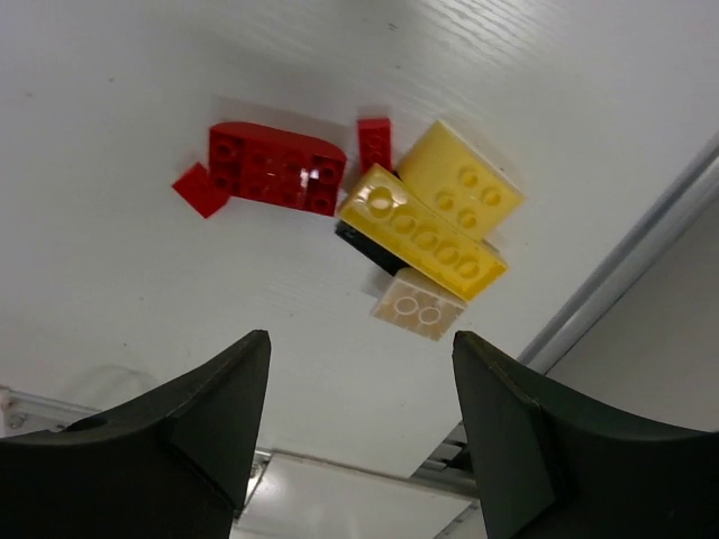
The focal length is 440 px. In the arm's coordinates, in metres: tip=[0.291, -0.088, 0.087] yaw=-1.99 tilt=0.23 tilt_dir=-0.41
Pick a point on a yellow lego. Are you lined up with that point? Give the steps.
Yellow lego: pixel (380, 208)
Going straight down, the gripper lands at: (360, 216)
Gap right in the image ~ 0.010 m
Gap up in the image ~ 0.004 m
Image right, in the arm's axes = (cos(yaw), sin(yaw)) = (cos(-1.99), sin(-1.99)) = (-0.407, -0.913)
Image up, in the arm's axes = (-sin(yaw), cos(yaw)) = (0.913, -0.407)
Move = gap right * image right + gap up * image up = 0.010 * (-0.407, -0.913) + 0.004 * (0.913, -0.407) = (0.000, -0.011) m
New position = tip + move = (0.291, -0.088) + (0.000, -0.011) = (0.291, -0.099) m
Length of the move = sqrt(0.000**2 + (-0.011)**2) = 0.011 m
Lined up (within 0.02 m)? 0.011 < 0.02, so yes
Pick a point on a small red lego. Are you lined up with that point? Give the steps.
Small red lego: pixel (375, 129)
Going straight down, the gripper lands at: (360, 216)
Gap right in the image ~ 0.007 m
Gap up in the image ~ 0.040 m
Image right, in the arm's axes = (cos(yaw), sin(yaw)) = (cos(-1.99), sin(-1.99)) = (-0.407, -0.913)
Image up, in the arm's axes = (-sin(yaw), cos(yaw)) = (0.913, -0.407)
Move = gap right * image right + gap up * image up = 0.007 * (-0.407, -0.913) + 0.040 * (0.913, -0.407) = (0.034, -0.023) m
New position = tip + move = (0.291, -0.088) + (0.034, -0.023) = (0.325, -0.111) m
Length of the move = sqrt(0.034**2 + (-0.023)**2) = 0.041 m
Lined up (within 0.02 m)? 0.041 >= 0.02, so no
